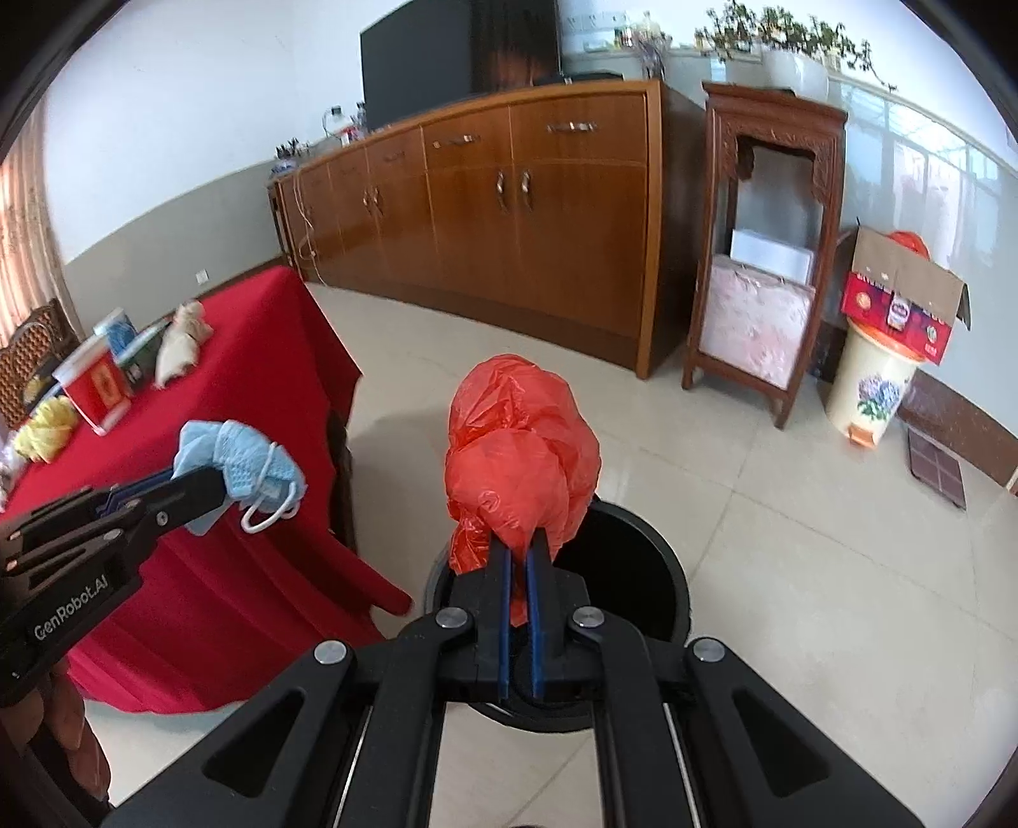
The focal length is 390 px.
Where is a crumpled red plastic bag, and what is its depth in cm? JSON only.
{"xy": [522, 465], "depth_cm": 12.4}
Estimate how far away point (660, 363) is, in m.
1.042
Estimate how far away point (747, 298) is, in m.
0.730
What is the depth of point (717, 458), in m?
0.758
